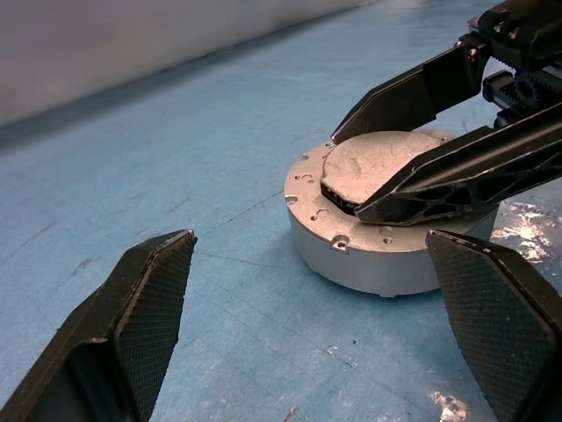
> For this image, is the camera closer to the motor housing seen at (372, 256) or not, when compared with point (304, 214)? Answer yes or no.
Yes
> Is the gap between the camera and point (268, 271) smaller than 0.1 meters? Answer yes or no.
No
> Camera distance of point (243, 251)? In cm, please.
19.0 centimeters
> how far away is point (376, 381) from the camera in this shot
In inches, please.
4.8 inches
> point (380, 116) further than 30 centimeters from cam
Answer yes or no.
No
